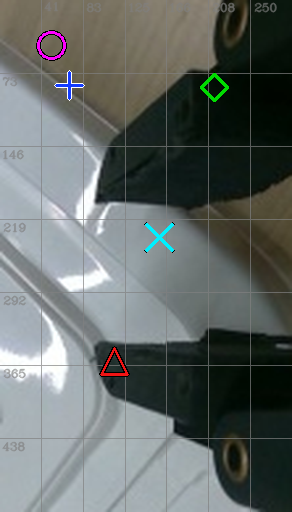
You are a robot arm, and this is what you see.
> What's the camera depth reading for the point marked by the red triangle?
Around 9.7 cm
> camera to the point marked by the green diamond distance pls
Around 7.8 cm
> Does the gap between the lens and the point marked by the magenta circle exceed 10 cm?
Yes
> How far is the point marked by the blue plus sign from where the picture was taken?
Around 27.3 cm
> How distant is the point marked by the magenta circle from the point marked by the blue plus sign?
Around 2.1 cm
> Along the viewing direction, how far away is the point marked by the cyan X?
Around 11.3 cm
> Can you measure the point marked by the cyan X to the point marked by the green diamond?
Around 4.0 cm
